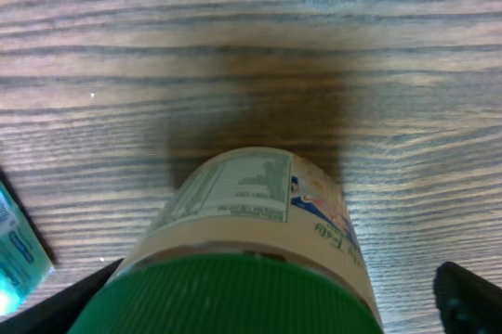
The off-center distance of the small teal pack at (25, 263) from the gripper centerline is 10.4 cm left.
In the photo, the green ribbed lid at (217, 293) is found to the left of the gripper.
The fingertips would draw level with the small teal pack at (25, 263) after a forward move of 1.7 cm.
